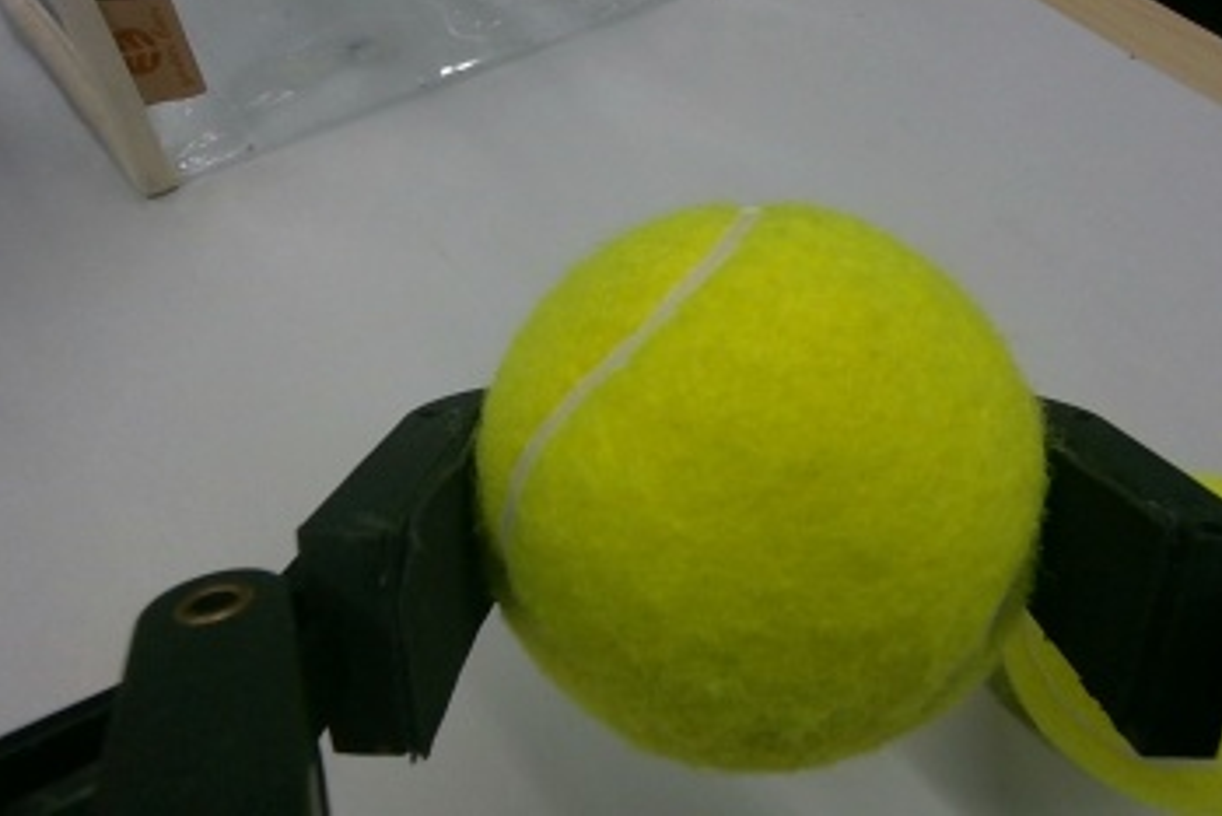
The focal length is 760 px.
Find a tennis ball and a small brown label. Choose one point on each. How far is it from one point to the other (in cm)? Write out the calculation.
Tennis ball: pixel (761, 432), depth ≈ 6.6 cm
Small brown label: pixel (138, 12), depth ≈ 20.7 cm
Gap across the image ≈ 18.9 cm
Depth gap = 20.7 - 6.6 = 14.1 cm
Straight-line distance = sqrt(gap across the image^2 + depth gap^2) = sqrt(18.9^2 + 14.1^2) = 23.6 cm
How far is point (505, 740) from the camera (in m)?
0.165
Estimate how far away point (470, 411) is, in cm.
9.0
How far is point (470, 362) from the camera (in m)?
0.216
